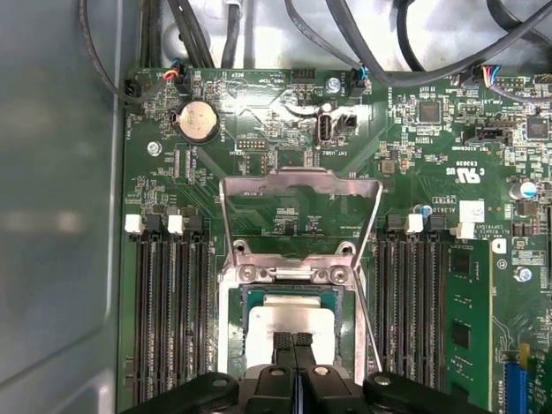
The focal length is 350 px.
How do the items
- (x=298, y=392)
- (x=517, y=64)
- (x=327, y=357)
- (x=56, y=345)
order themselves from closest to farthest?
(x=298, y=392), (x=56, y=345), (x=327, y=357), (x=517, y=64)

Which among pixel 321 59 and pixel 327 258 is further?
pixel 321 59

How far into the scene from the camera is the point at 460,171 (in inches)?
7.30

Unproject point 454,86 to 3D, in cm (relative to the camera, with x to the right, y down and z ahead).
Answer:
(9.6, -6.5, 18.8)

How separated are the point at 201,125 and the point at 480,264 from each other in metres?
0.15

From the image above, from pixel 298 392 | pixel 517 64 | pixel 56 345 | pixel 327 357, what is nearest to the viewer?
pixel 298 392

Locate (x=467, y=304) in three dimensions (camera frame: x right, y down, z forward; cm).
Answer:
(8.8, 4.5, 16.0)

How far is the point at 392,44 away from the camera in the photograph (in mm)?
202

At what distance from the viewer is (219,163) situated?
0.18 m

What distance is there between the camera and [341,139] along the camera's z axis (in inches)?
7.32

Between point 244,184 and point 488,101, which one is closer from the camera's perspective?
point 244,184

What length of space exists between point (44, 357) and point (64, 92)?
10.1 centimetres

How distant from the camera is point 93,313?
6.31 inches

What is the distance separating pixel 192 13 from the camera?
199 mm

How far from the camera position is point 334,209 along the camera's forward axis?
18.4 centimetres

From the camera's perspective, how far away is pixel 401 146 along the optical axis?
186mm

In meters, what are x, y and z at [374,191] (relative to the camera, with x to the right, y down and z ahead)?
(0.037, -0.006, 0.132)

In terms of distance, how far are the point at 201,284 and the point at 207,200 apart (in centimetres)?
4.4

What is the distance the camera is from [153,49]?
0.20 m

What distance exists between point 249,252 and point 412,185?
0.304ft

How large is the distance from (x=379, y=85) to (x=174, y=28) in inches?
4.79

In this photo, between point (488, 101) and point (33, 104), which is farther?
point (488, 101)

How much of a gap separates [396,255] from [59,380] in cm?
16.0
